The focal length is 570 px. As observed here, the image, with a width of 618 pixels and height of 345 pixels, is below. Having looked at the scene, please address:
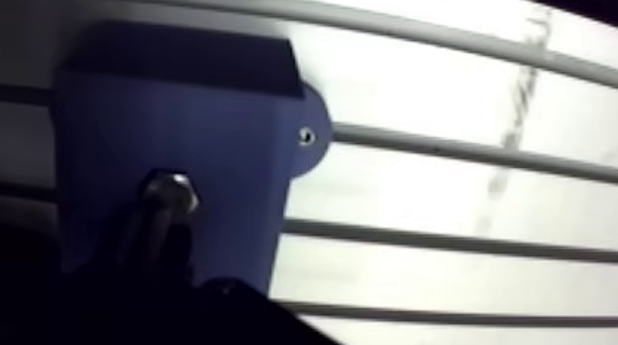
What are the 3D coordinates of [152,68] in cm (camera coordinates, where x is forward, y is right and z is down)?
(16.4, -4.7, -3.1)

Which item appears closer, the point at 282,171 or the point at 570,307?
the point at 282,171

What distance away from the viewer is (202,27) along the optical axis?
21.8cm

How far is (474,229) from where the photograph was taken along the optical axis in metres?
0.275

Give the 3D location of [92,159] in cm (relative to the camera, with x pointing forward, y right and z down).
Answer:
(16.4, -6.6, -0.4)

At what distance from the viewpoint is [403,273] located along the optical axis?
0.284 meters

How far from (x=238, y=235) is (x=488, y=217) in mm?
146

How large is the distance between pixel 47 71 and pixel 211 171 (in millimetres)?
103

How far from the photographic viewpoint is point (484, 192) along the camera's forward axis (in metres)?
0.266

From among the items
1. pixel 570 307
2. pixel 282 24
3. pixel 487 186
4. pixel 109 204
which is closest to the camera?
pixel 109 204

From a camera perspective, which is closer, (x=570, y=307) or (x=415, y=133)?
(x=415, y=133)

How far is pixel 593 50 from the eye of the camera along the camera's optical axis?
0.773 feet

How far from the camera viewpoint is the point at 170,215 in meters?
0.168

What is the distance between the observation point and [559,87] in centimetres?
24.3

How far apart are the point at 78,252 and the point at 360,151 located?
5.04 inches

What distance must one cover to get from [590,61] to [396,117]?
10.0 cm

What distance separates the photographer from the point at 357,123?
243 mm

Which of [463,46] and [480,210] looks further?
[480,210]

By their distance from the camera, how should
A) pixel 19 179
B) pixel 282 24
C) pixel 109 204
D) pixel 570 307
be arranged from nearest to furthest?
pixel 109 204 → pixel 282 24 → pixel 19 179 → pixel 570 307

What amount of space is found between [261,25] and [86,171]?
0.310 ft

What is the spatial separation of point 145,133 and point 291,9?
9.0 centimetres

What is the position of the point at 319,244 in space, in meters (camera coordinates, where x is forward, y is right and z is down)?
(0.271, 0.005, 0.034)

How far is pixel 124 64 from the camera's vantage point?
0.163m
